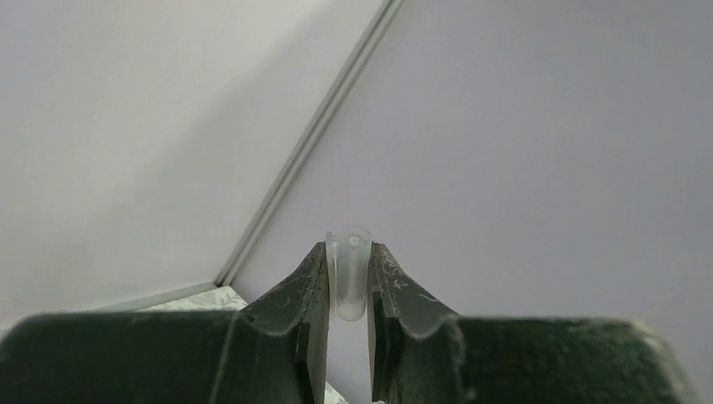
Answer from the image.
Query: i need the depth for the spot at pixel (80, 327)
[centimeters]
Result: 3cm.
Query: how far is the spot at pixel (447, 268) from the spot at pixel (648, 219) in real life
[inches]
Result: 13in.
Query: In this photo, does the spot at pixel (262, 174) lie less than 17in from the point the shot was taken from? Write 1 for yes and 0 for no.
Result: 0
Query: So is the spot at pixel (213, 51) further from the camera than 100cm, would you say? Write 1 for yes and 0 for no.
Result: 0
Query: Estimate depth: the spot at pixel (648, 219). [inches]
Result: 23in.
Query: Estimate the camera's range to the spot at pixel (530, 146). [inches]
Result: 25in.
